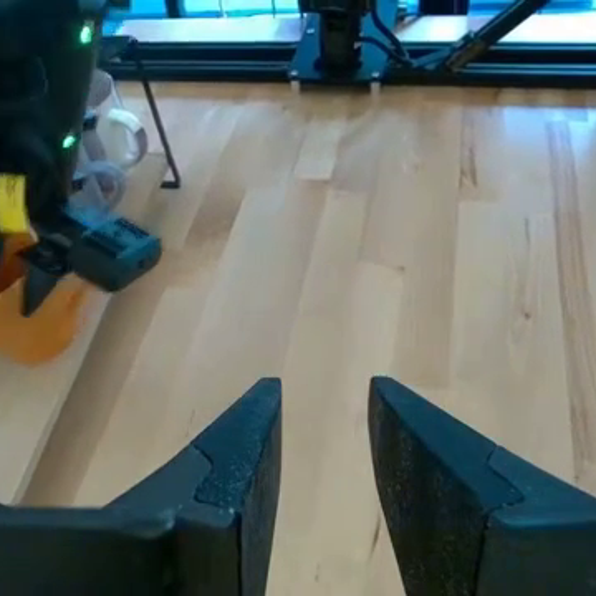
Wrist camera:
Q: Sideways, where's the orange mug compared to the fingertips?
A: 8.1 in to the left.
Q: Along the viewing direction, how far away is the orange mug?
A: Roughly 16.9 in.
